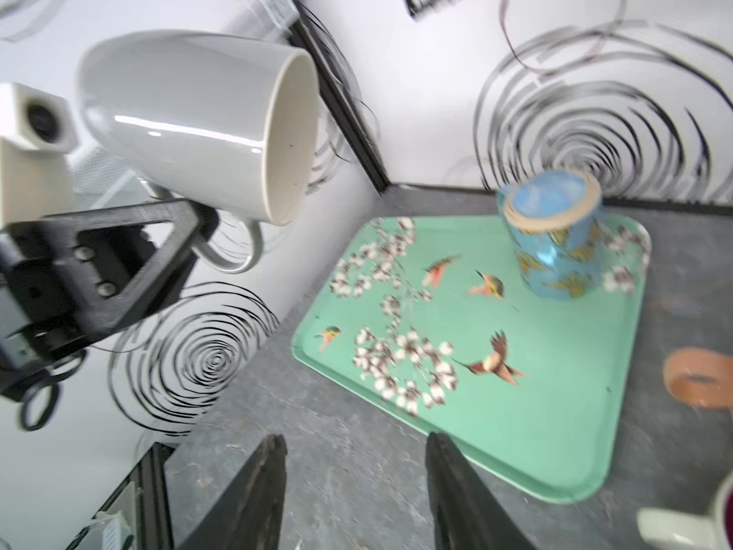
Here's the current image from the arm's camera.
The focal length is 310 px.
If I rotate the picture 90 degrees clockwise, is the gripper below or above the orange mug? Answer: Above
Which side edge of the frame is the orange mug closest to: left or right? Answer: Right
If the mint-green flowered tray near column 489, row 363 were shoved to the right across the picture, would it head toward the middle or the edge? Answer: The edge
From which side should air be blown at the mint-green flowered tray near column 489, row 363 to move it away from the photo's middle, right or left? Answer: Left
